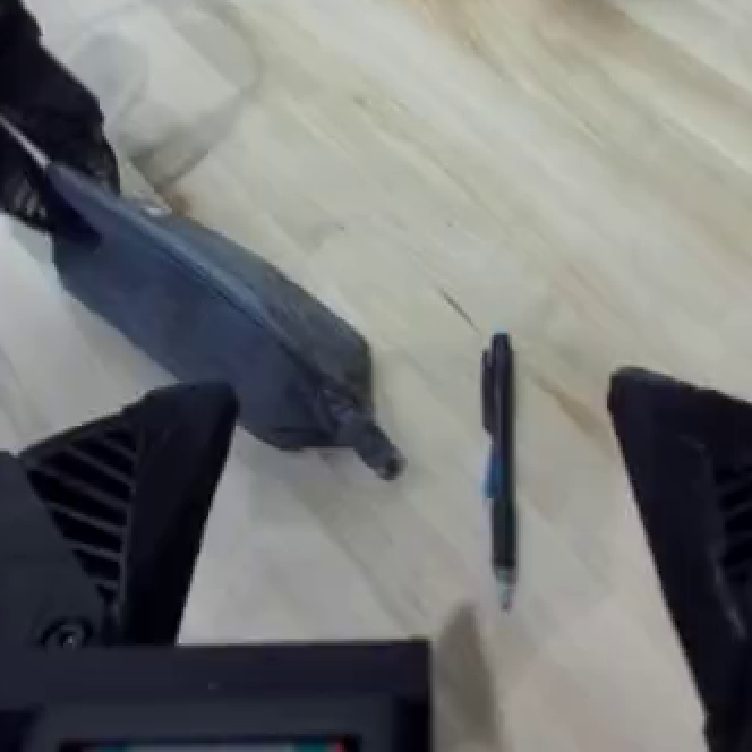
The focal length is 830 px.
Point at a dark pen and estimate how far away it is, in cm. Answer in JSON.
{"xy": [501, 352], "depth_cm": 45.9}
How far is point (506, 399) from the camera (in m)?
0.447
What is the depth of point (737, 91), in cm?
51.8
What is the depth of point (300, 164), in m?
0.552
